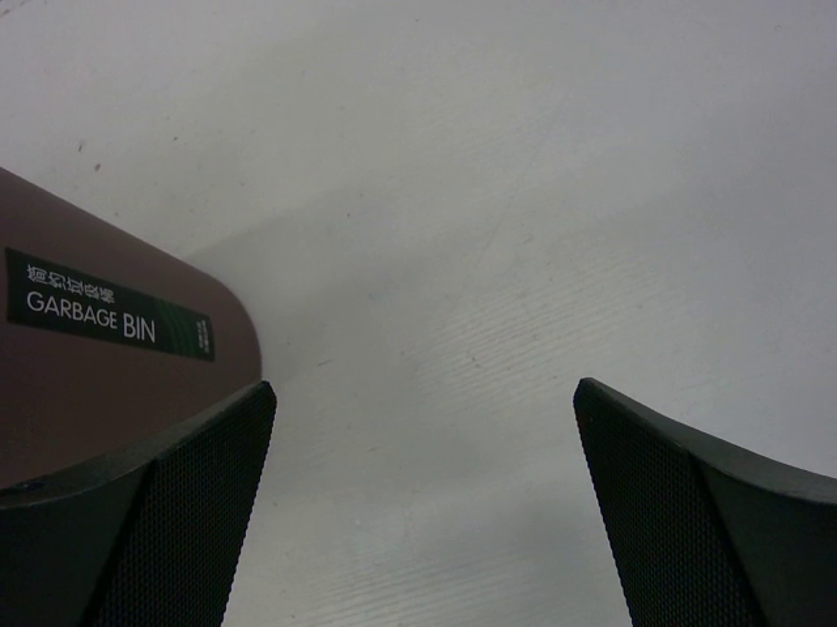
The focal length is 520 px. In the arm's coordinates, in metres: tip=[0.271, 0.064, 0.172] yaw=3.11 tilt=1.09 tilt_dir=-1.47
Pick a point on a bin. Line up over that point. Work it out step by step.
Bin: pixel (79, 379)
Going straight down, the gripper lands at: (493, 404)
Error right in the image ~ -0.135 m
Error up in the image ~ 0.004 m
Image right, in the arm's axes = (cos(yaw), sin(yaw)) = (cos(3.11), sin(3.11)) = (-1.000, 0.032)
Image up, in the arm's axes = (-sin(yaw), cos(yaw)) = (-0.032, -1.000)
Move = error right * image right + error up * image up = -0.135 * (-1.000, 0.032) + 0.004 * (-0.032, -1.000) = (0.135, -0.008) m
Goal = tip + move = (0.271, 0.064) + (0.135, -0.008) = (0.406, 0.056) m
Length of the move = sqrt(0.135**2 + (-0.008)**2) = 0.135 m
Lined up before the move (within 0.02 m)? 0.135 >= 0.02, so no
